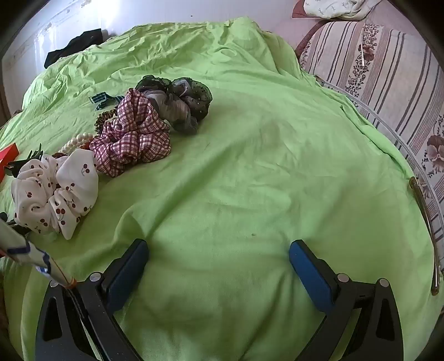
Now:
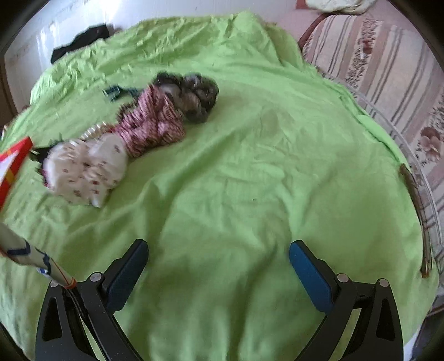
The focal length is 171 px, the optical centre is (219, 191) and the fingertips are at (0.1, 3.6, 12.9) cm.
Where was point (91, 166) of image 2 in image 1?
[59, 190]
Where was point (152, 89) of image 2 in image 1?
[133, 95]
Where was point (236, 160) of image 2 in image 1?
[232, 182]
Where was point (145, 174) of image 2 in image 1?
[122, 199]
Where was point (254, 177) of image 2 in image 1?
[254, 203]
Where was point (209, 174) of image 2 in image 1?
[199, 201]
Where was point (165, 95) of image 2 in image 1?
[148, 103]
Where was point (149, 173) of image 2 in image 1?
[127, 198]
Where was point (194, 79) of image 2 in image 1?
[184, 84]
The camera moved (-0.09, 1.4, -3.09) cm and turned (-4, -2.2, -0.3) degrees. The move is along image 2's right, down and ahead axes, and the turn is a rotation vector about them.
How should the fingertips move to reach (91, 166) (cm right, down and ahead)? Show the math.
In image 1: (59, 190)
Lens distortion: too large to triangulate
Depth by eye ≈ 11.7 cm
Right of the camera ≈ -11.1 cm
Down from the camera ≈ -2.2 cm
From the fingertips = (right, down, depth) − fingertips = (-11.1, -2.2, 11.7) − (0.1, 3.6, 12.9) = (-11.2, -5.8, -1.2) cm
If I closed now, would that point be between the fingertips? no
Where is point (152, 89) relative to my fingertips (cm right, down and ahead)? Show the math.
In image 1: (133, 95)
Lens distortion: too large to triangulate
Depth by eye ≈ 15.1 cm
Right of the camera ≈ -7.3 cm
Down from the camera ≈ -11.1 cm
From the fingertips = (right, down, depth) − fingertips = (-7.3, -11.1, 15.1) − (0.1, 3.6, 12.9) = (-7.4, -14.7, 2.2) cm
If I closed now, would that point be between the fingertips? no
